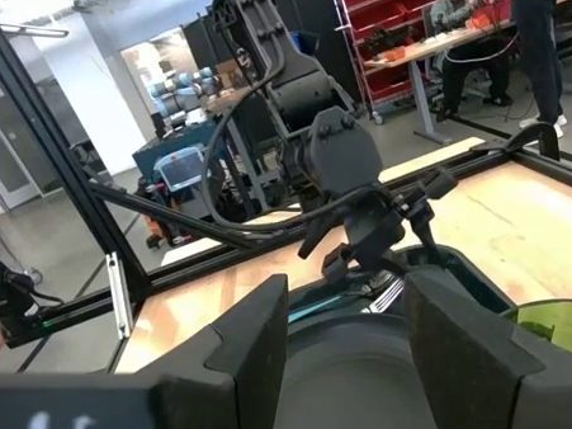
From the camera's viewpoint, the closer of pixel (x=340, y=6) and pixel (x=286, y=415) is pixel (x=286, y=415).
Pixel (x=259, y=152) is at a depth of 252 cm.
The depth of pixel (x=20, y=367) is 207 cm.
